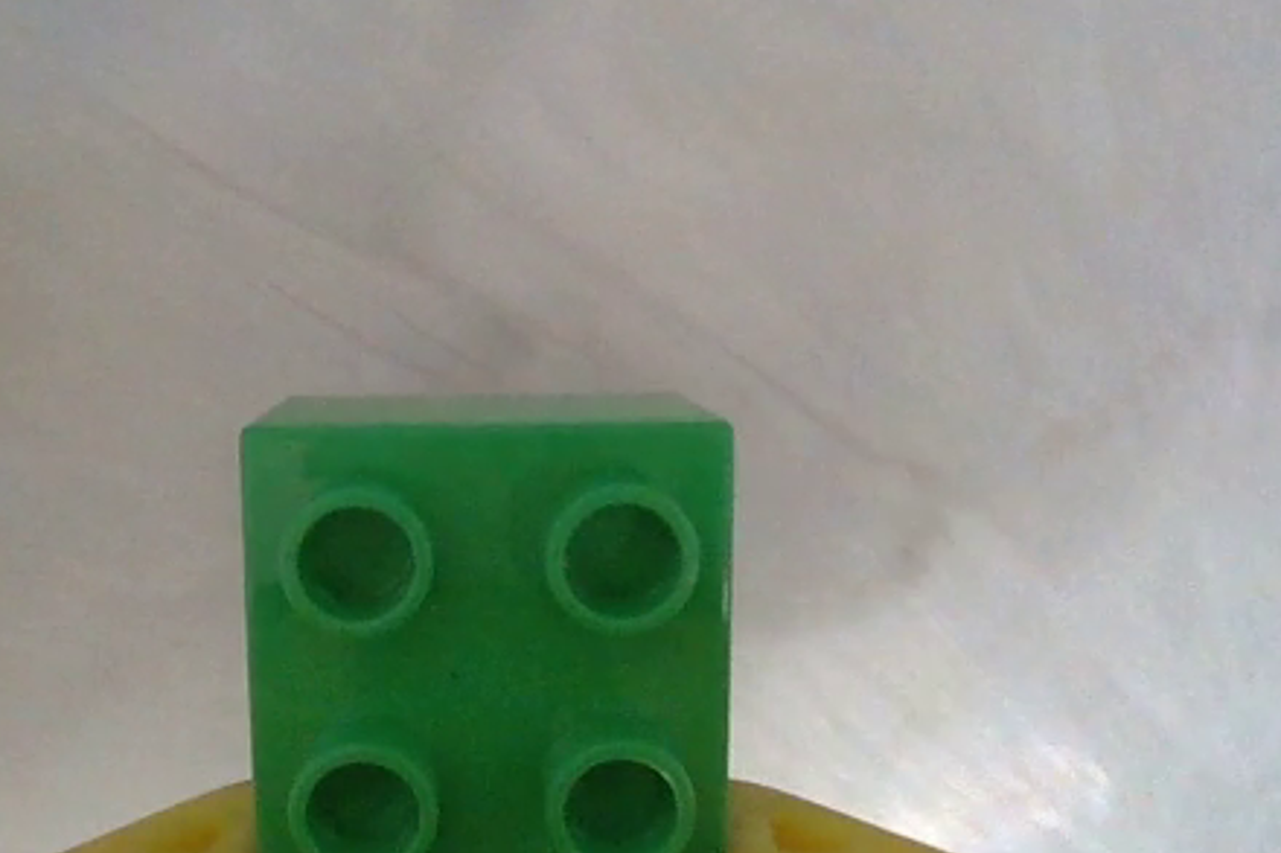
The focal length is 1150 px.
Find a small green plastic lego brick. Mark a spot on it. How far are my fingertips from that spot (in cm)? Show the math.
Where the fingertips would meet: at (493, 852), depth ≈ 9.3 cm
Small green plastic lego brick: at (490, 574), depth ≈ 7.1 cm
Forward = object depth − fingertip depth = 7.1 − 9.3 = -2.2 cm
Right of the fingertips ≈ 0.0 cm
Down from the fingertips ≈ -2.6 cm
Distance = √(forward² + right² + down²) = √((-2.2)² + 0.0² + (-2.6)²) = 3.4 cm
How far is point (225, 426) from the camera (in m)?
0.14
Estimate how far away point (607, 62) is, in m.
0.14
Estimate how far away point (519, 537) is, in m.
0.07
